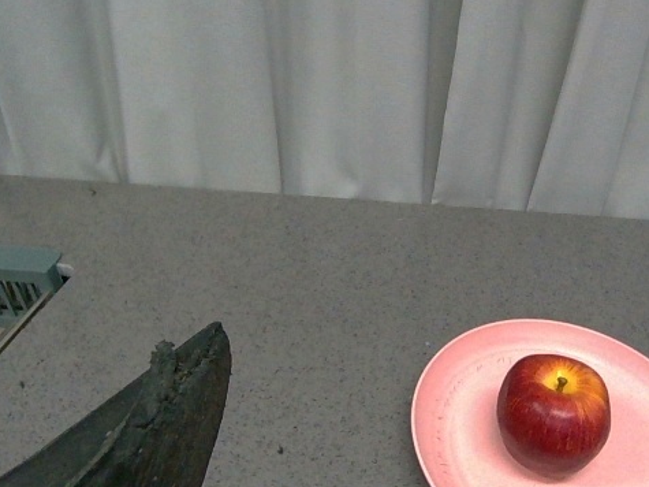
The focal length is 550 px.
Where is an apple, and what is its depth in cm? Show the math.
Pixel: (554, 398)
Edges: (553, 354), (553, 478)
Apparent size = 478 - 354 = 124 px
Real size ≈ 8.3 cm
Depth = focal length * real size / apparent size = 550 * 8.3 / 124 = 36.8 cm
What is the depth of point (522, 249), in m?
0.65
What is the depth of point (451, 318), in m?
0.54
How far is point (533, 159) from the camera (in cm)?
69.5
